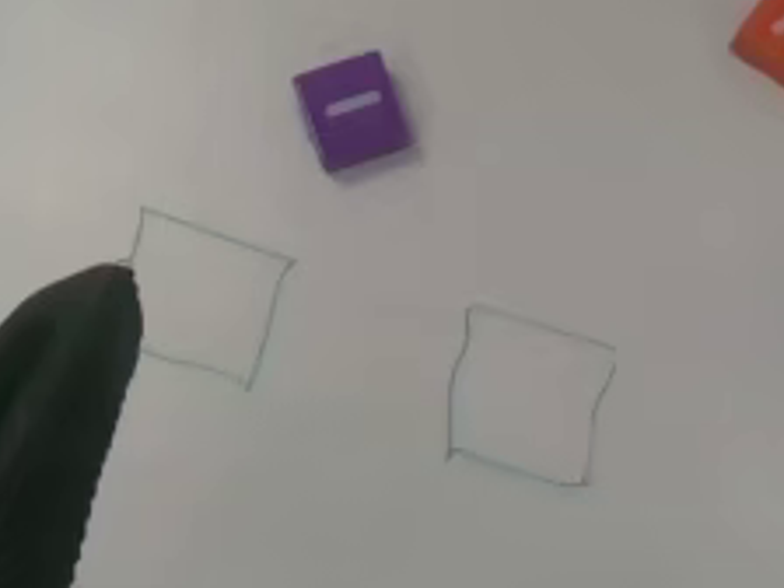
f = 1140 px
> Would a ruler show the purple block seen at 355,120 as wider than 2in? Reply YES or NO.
NO
